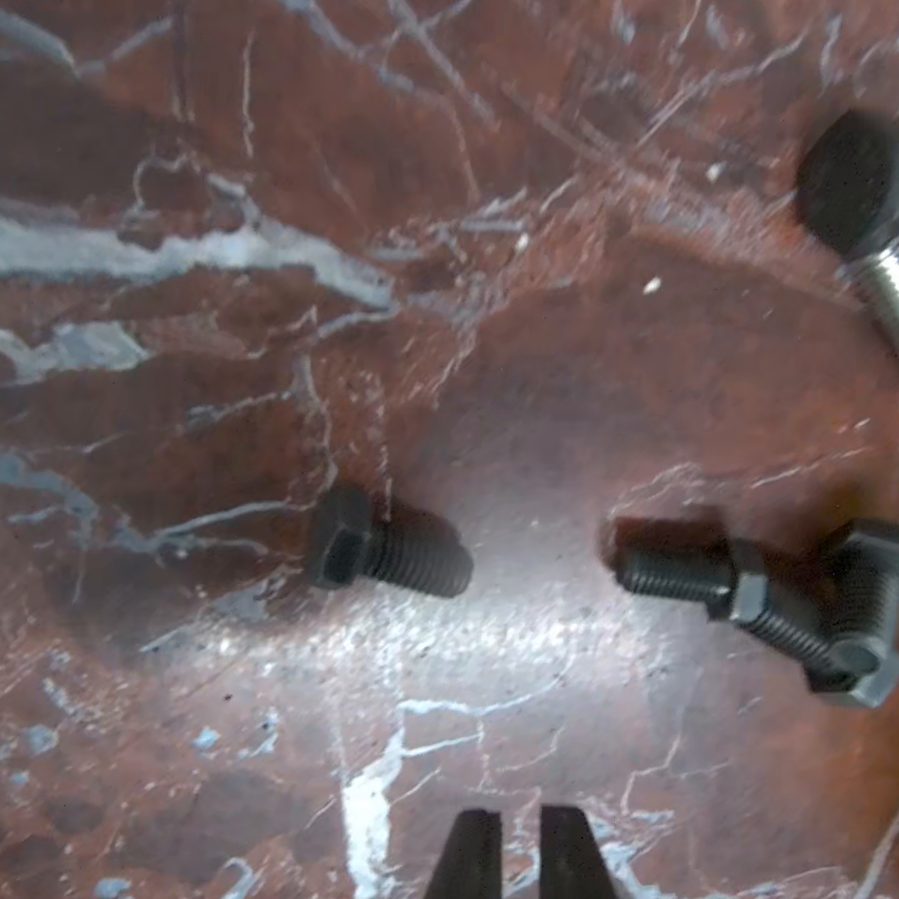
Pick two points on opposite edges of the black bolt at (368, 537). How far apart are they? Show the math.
Real span: about 3.0 cm
Endpoints: (310, 533), (459, 545)
Apparent span = sqrt((459 - 310)^2 + (545 - 533)^2) = 149 px
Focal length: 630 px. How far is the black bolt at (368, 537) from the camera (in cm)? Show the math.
Depth = focal length * real span / apparent span = 630 * 3.0 / 149 = 12.7 cm
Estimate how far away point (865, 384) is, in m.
0.161
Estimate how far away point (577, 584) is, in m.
0.151
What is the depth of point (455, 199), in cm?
12.3
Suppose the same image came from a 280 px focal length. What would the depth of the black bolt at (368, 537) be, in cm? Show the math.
Depth = focal length * real span / apparent span = 280 * 3.0 / 149 = 5.6 cm
